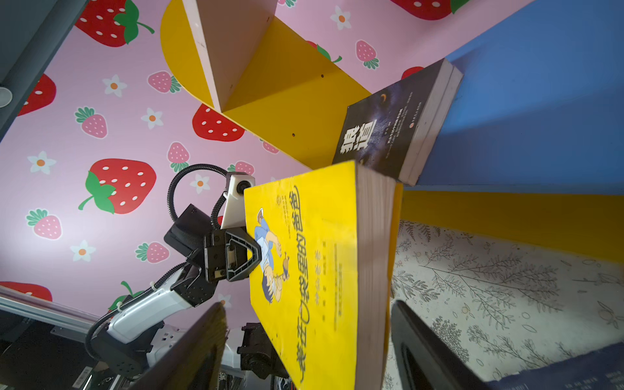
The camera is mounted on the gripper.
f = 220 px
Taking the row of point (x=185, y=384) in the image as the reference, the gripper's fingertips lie above it.
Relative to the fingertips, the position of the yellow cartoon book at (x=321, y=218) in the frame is higher.
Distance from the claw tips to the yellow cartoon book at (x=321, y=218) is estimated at 2 inches.
